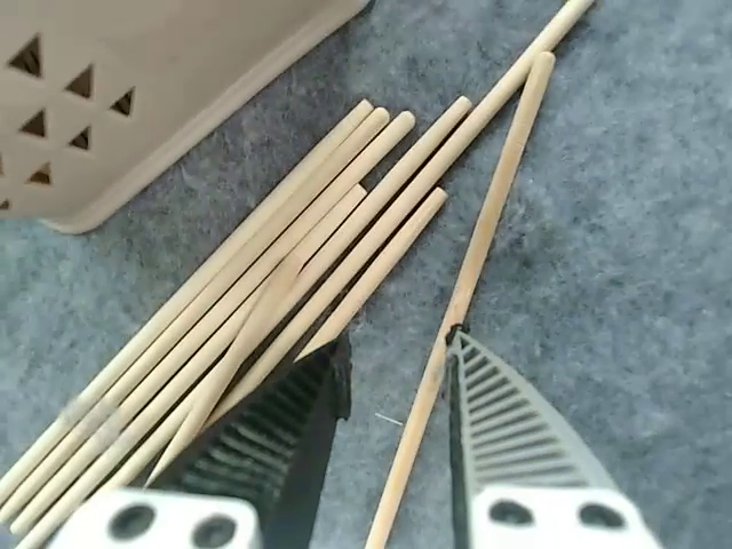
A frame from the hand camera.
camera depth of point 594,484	3.1 inches
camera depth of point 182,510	2.9 inches
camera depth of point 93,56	4.6 inches
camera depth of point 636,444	5.7 inches
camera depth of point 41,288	7.1 inches
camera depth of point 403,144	6.2 inches
